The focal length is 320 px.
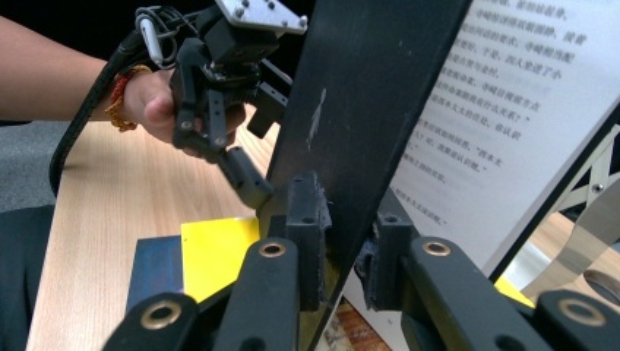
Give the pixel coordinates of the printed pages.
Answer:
[499, 110]

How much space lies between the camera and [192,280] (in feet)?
0.627

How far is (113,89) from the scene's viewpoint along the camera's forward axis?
0.281 meters

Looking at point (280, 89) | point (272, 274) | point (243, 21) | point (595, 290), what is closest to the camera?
point (272, 274)

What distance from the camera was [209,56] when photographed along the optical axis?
227 millimetres

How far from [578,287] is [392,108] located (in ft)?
1.305

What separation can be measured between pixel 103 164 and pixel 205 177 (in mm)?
115

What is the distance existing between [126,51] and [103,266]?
0.586 feet

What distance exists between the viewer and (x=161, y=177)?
362 millimetres

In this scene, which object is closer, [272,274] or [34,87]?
[272,274]

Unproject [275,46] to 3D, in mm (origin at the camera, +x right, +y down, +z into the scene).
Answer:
(-23, -89, 219)

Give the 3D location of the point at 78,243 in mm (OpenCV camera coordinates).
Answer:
(-199, 59, 272)

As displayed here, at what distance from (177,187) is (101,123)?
0.179m

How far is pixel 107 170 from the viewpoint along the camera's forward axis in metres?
0.355

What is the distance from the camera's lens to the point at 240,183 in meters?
0.208

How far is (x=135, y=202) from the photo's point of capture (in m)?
0.323

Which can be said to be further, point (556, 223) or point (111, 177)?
point (556, 223)

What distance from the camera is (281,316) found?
51mm
